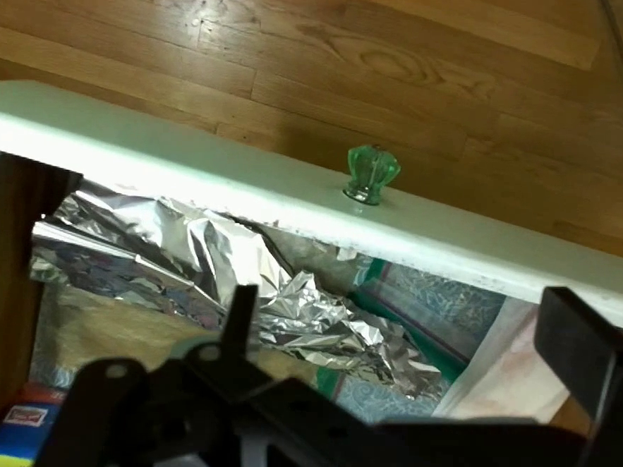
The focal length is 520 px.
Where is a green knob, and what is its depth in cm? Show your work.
Location: (374, 168)
Edge pixels: (351, 197), (382, 148)
Size in the image = sqrt((382 - 351)^2 + (197 - 148)^2) = 58 px
Physical size: about 3.4 cm
Distance from the camera = focal length * physical size / size in the image = 520 * 3.4 / 58 = 30.5 cm
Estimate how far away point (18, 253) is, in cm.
32.9
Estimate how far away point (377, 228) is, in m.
0.280
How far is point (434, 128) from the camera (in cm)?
99.0
